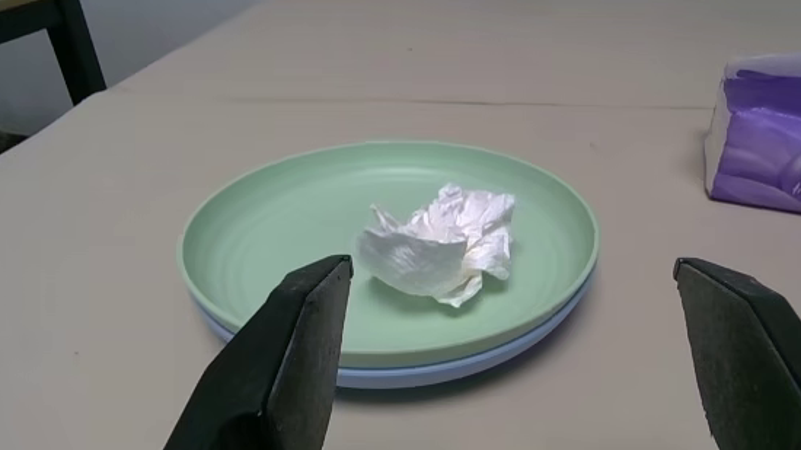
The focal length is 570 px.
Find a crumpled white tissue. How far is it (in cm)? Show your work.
Position in the image: (436, 243)
Endpoints: (368, 228), (510, 255)
Apparent size = √((510 - 368)² + (255 - 228)²) = 145 px
Actual size ≈ 6.2 cm
Depth = focal length · actual size / apparent size = 570 · 6.2 / 145 = 24.4 cm
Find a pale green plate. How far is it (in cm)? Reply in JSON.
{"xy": [299, 226], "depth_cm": 29.7}
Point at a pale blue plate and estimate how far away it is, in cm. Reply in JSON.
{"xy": [430, 369], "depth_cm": 20.3}
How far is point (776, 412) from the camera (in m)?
0.079
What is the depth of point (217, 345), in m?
0.239
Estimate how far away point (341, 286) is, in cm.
11.5
